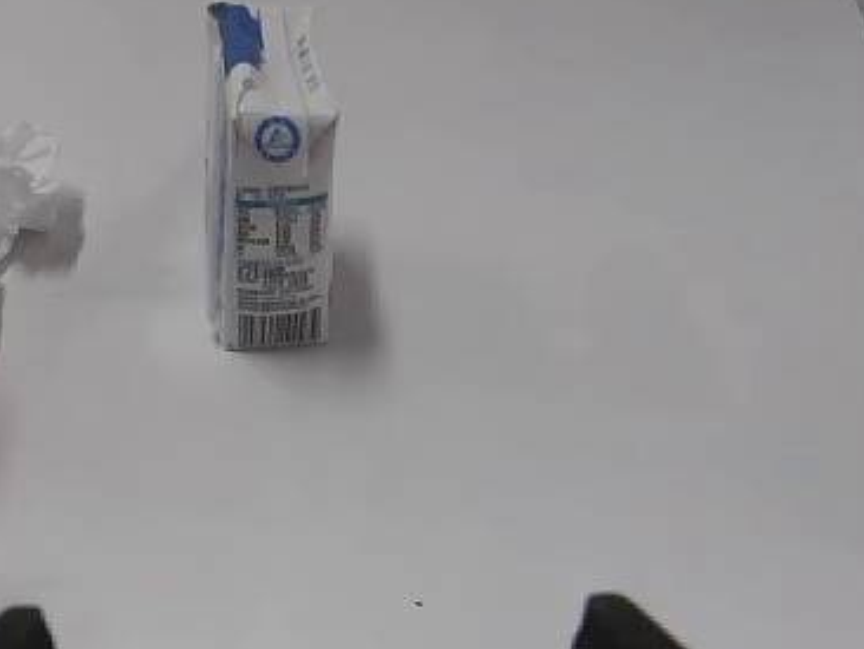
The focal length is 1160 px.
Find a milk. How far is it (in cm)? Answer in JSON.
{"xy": [272, 119], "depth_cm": 35.2}
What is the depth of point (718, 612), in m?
0.376
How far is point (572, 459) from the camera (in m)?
0.411
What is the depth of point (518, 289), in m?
0.462
